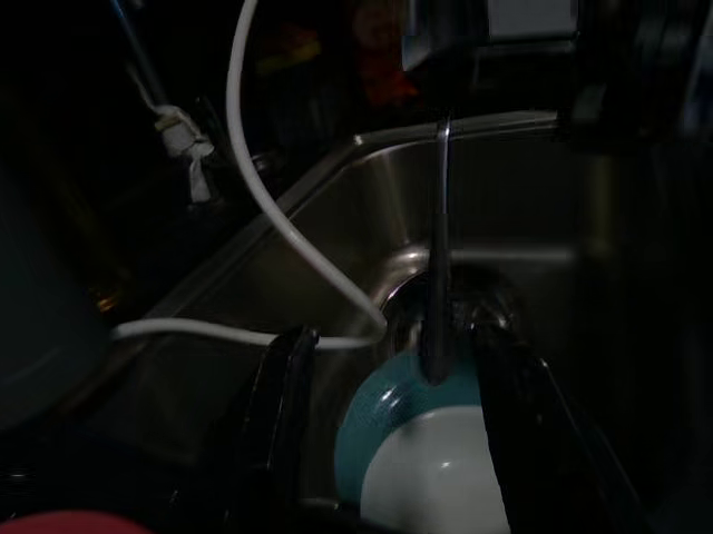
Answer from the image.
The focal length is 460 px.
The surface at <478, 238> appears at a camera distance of 25.3 inches.
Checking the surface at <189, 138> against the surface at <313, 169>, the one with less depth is the surface at <189, 138>.
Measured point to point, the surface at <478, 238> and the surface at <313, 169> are 9.9 inches apart.
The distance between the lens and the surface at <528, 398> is 3.1 inches.
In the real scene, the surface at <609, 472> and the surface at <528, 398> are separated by 0.7 inches, point to point.
